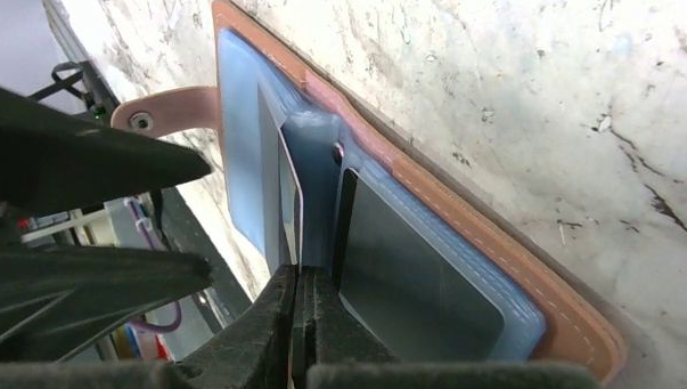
Along the camera's viewing axis, the point at (322, 161) is 13.6 cm out.
From the point at (181, 8) to the point at (428, 92) it is 15.1 cm.
The point at (468, 316) sits 10.4 cm from the camera.
The point at (648, 213) has a depth from the camera of 7.5 cm.
The estimated distance from the point at (468, 316) to the point at (322, 161) is 5.7 cm.
